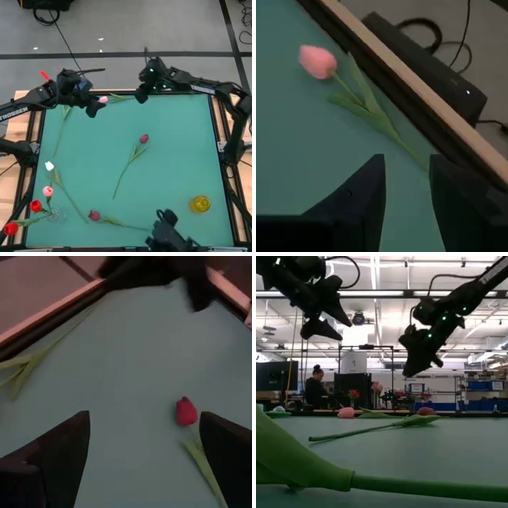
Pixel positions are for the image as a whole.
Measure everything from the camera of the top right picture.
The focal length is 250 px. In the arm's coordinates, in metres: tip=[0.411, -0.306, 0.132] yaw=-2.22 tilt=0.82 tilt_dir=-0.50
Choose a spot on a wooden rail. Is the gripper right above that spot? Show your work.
Wooden rail: pixel (445, 112)
Where the gripper would land: (419, 203)
Gap right in the picture ≈ 0.031 m
Gap up in the picture ≈ 0.082 m
Picture right, in the arm's axes = (cos(yaw), sin(yaw)) = (cos(-2.22), sin(-2.22)) = (-0.605, -0.797)
Picture up, in the arm's axes = (-sin(yaw), cos(yaw)) = (0.797, -0.605)
Move = gap right × picture right + gap up × picture up = 0.031 × (-0.605, -0.797) + 0.082 × (0.797, -0.605) = (0.047, -0.074) m
Goal = tip + move = (0.411, -0.306) + (0.047, -0.074) = (0.458, -0.380) m
Length of the move = √(0.047² + (-0.074)²) = 0.088 m
Lined up (within 0.02 m)? 0.088 ≥ 0.02, so no
